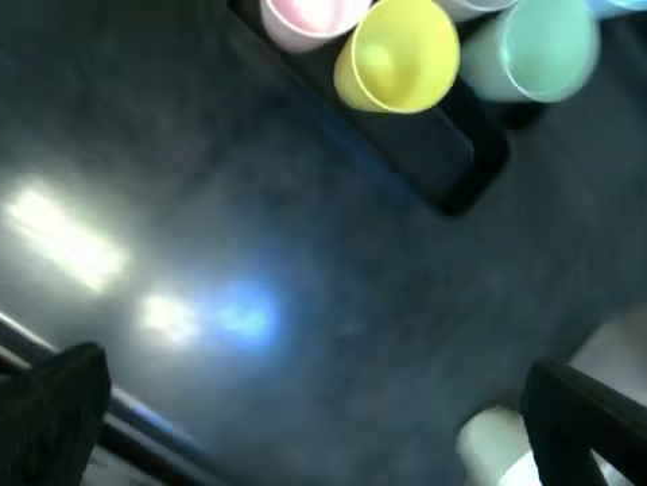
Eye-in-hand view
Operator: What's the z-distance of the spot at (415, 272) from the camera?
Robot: about 427 mm
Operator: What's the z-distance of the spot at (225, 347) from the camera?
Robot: about 389 mm
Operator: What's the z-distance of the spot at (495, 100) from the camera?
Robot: about 361 mm
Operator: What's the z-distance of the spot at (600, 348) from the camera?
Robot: about 498 mm
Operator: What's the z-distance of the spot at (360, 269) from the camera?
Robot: about 413 mm
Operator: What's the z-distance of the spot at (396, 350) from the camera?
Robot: about 434 mm
